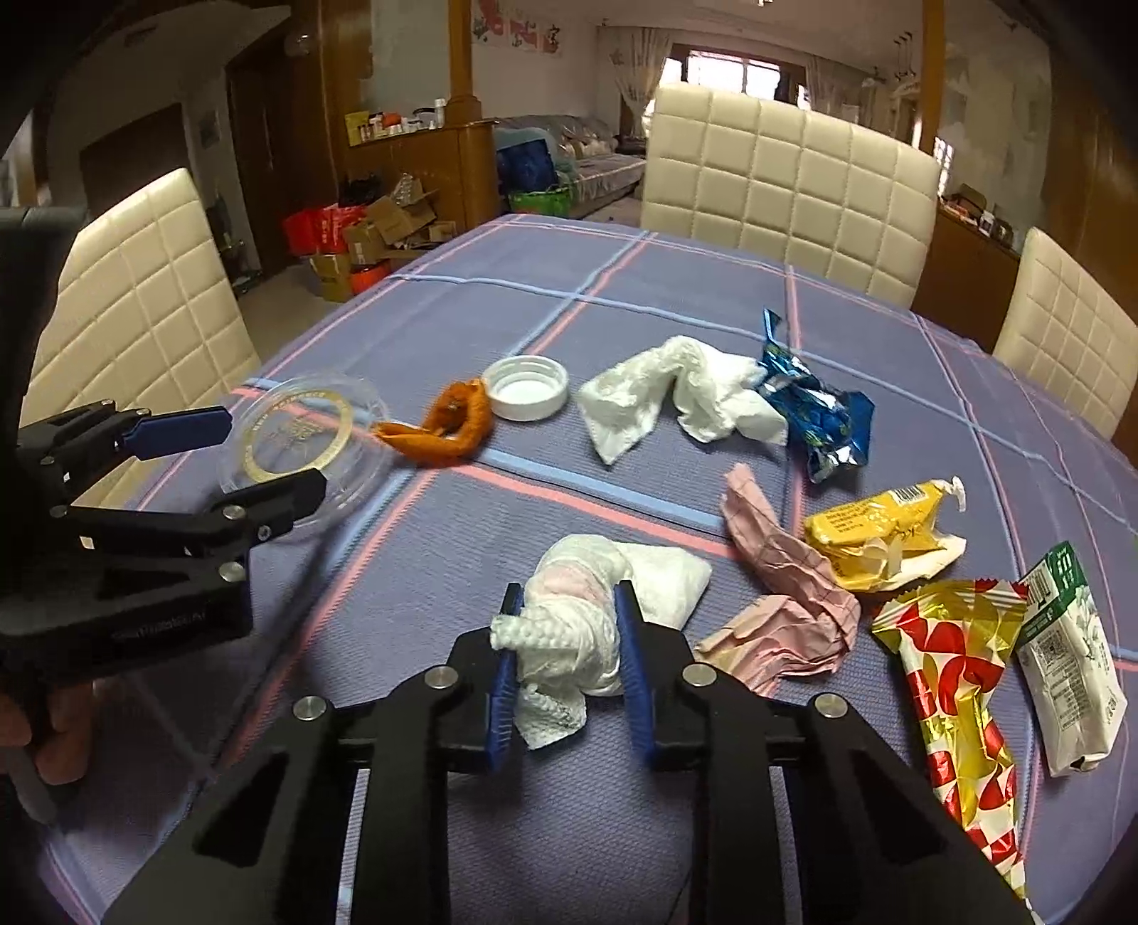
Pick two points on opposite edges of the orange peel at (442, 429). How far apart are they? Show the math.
True span ≈ 4.4 cm
Edge pixels: (400, 453), (491, 404)
Apparent span = √((491 − 400)² + (453 − 404)²) = 103 px
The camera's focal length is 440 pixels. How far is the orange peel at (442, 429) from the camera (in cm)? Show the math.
Distance from the camera = focal length × true span ÷ apparent span = 440 × 4.4 ÷ 103 = 18.8 cm
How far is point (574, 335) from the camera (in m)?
0.248
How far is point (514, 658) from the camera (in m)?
0.093
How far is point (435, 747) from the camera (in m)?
0.062
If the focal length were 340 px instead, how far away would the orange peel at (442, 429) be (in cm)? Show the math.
Distance from the camera = focal length × true span ÷ apparent span = 340 × 4.4 ÷ 103 = 14.5 cm
